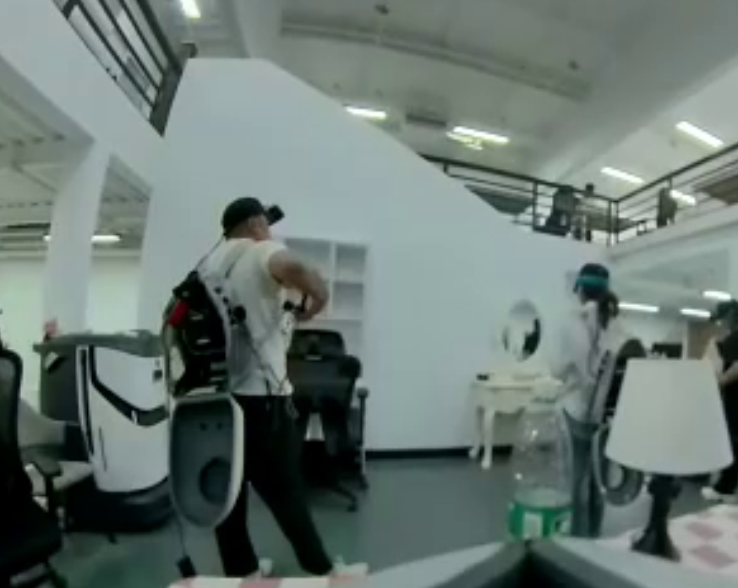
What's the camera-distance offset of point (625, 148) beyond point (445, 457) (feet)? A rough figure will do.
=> 8 feet
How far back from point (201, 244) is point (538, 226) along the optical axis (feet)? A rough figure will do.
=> 6 feet
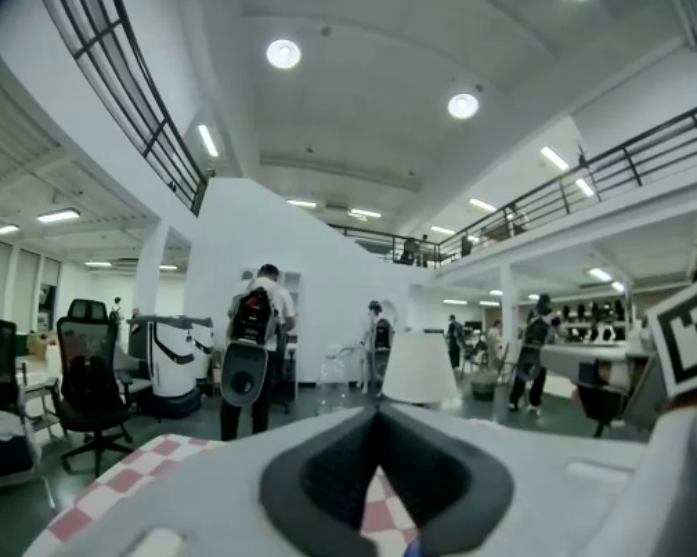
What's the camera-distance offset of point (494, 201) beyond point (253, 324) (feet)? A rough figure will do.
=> 12 feet
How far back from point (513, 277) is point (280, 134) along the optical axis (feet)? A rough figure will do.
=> 5 feet
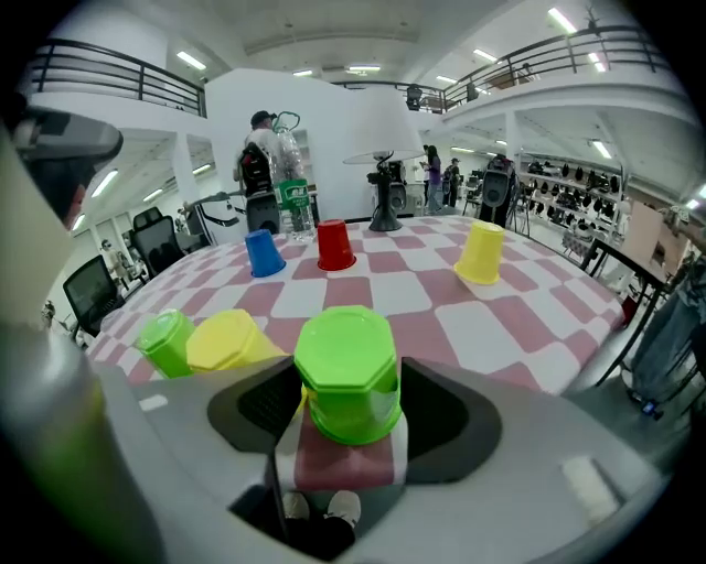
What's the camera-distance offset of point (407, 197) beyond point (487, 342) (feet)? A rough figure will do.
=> 9 feet
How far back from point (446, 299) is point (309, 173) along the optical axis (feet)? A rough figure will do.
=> 7 feet
